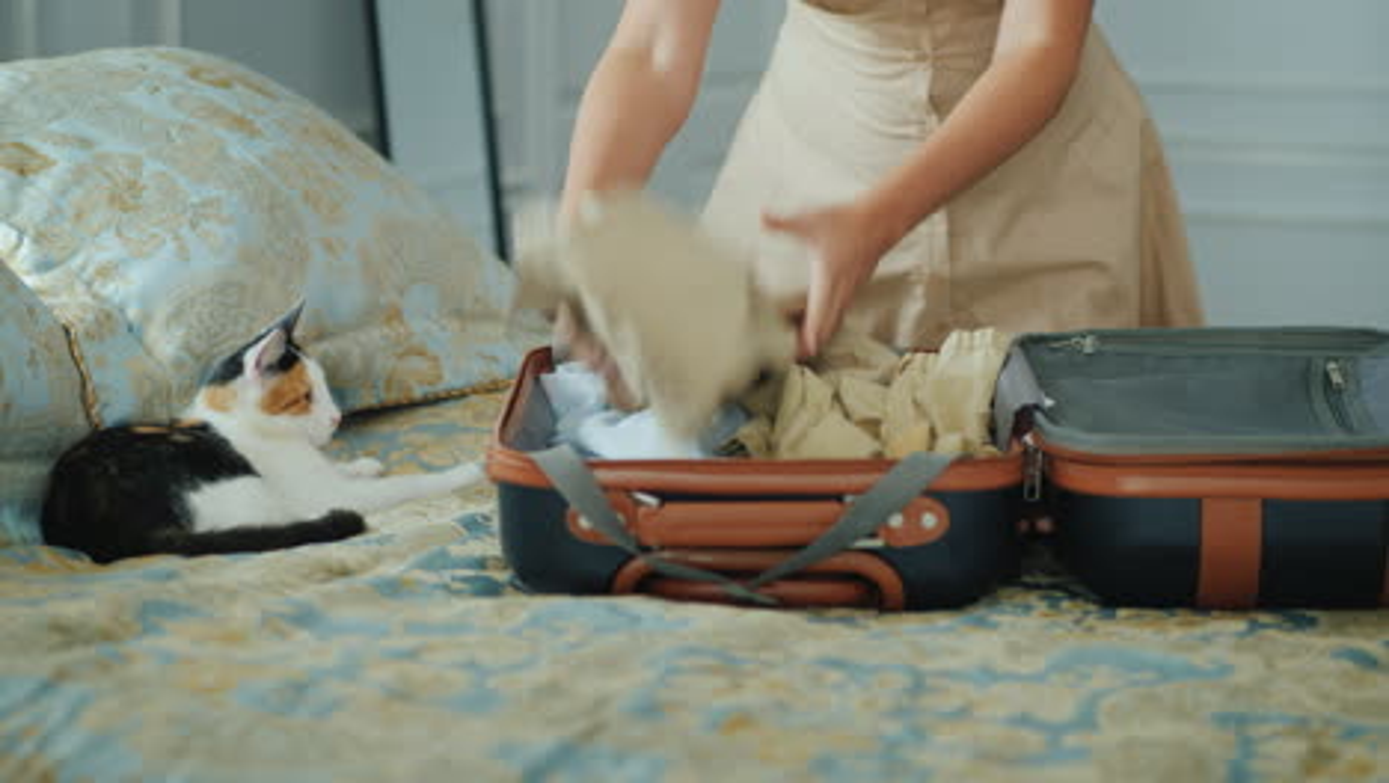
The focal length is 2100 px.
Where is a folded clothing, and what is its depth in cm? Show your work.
Pixel: (657, 304)
Endpoints: (526, 215), (779, 372)
Size in the image = sqrt((779 - 526)**2 + (372 - 215)**2) = 298 px
True size ~ 20.3 cm
Depth = focal length * true size / size in the image = 2100 * 20.3 / 298 = 143.1 cm
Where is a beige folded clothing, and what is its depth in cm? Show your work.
Pixel: (882, 401)
Endpoints: (737, 434), (995, 381)
Size in the image = sqrt((995 - 737)**2 + (434 - 381)**2) = 263 px
True size ~ 19.4 cm
Depth = focal length * true size / size in the image = 2100 * 19.4 / 263 = 154.9 cm
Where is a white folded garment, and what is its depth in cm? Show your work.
Pixel: (624, 428)
Endpoints: (550, 404), (719, 446)
Size in the image = sqrt((719 - 550)**2 + (446 - 404)**2) = 174 px
True size ~ 12.7 cm
Depth = focal length * true size / size in the image = 2100 * 12.7 / 174 = 153.3 cm
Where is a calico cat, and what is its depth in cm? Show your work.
Pixel: (227, 470)
Endpoints: (46, 502), (473, 464)
Size in the image = sqrt((473 - 46)**2 + (502 - 464)**2) = 429 px
True size ~ 34.9 cm
Depth = focal length * true size / size in the image = 2100 * 34.9 / 429 = 170.8 cm
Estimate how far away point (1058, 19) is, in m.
1.74
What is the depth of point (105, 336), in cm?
173.0
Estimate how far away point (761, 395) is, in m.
1.54
